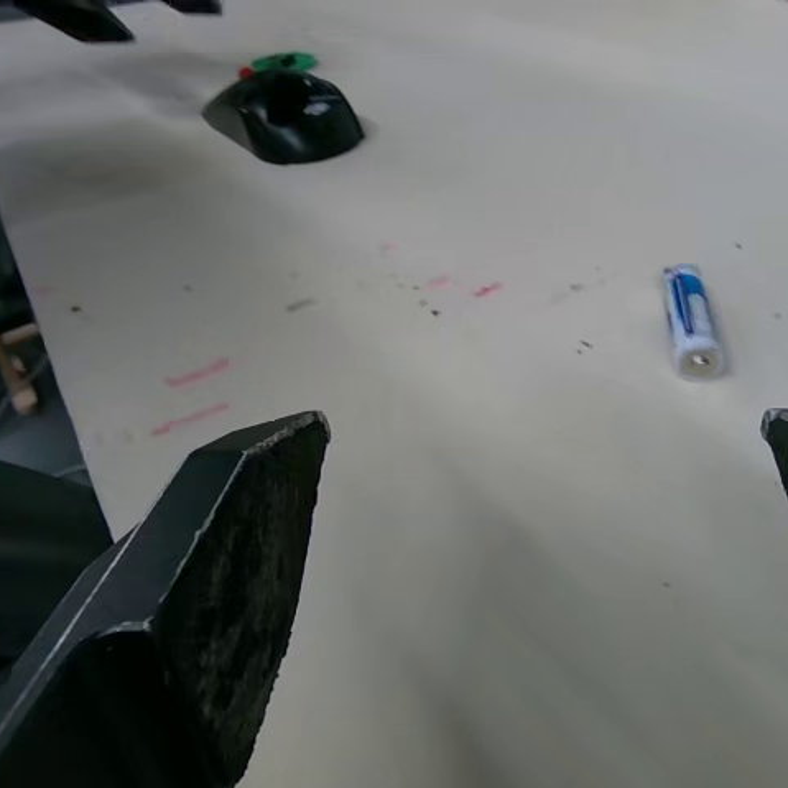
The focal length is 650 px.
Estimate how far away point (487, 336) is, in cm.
20.4
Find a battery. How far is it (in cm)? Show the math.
Position in the image: (693, 321)
Edge pixels: (668, 324), (710, 318)
Apparent size = √((710 − 668)² + (324 − 318)²) = 42 px
Physical size ≈ 1.2 cm
Distance from the camera = focal length × physical size / apparent size = 650 × 1.2 / 42 = 18.6 cm
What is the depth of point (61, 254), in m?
0.266
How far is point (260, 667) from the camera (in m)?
0.072
